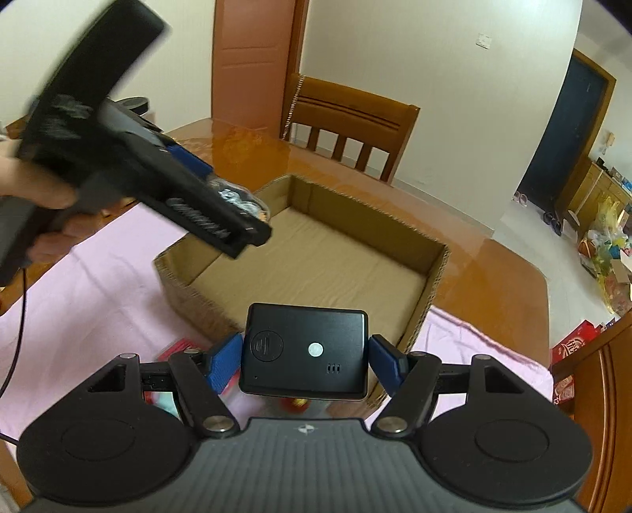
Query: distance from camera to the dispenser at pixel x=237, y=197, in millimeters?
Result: 162 mm.
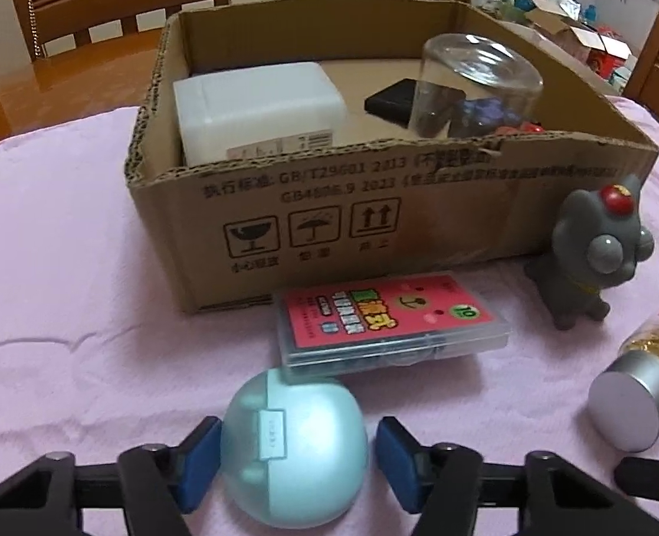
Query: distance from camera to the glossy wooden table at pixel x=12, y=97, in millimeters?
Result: 371 mm.
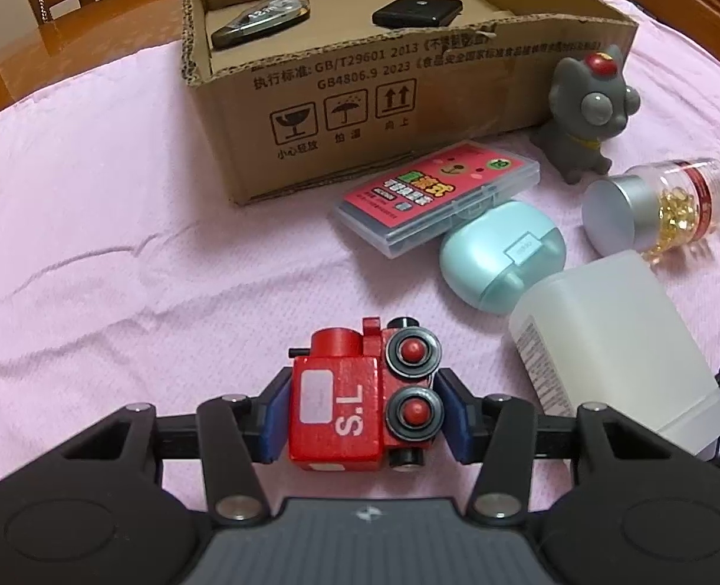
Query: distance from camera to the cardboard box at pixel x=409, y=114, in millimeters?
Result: 198 mm.
